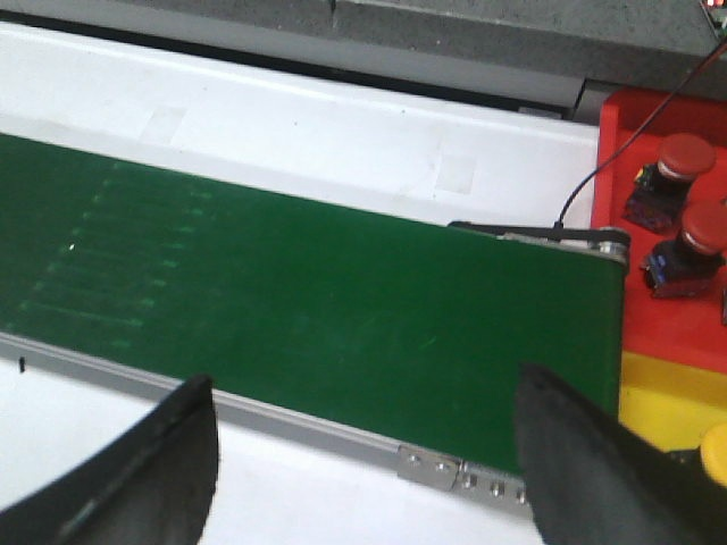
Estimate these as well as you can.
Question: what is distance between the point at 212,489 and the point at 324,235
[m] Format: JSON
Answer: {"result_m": 0.270}

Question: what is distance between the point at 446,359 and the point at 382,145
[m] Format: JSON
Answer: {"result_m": 0.248}

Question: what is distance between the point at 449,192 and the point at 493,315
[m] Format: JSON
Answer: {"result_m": 0.167}

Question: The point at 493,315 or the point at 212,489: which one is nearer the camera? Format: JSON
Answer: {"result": "point at 212,489"}

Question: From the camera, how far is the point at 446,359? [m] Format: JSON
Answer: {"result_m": 0.324}

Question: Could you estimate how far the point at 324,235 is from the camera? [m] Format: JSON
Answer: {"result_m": 0.372}

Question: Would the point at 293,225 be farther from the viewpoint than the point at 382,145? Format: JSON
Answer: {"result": false}

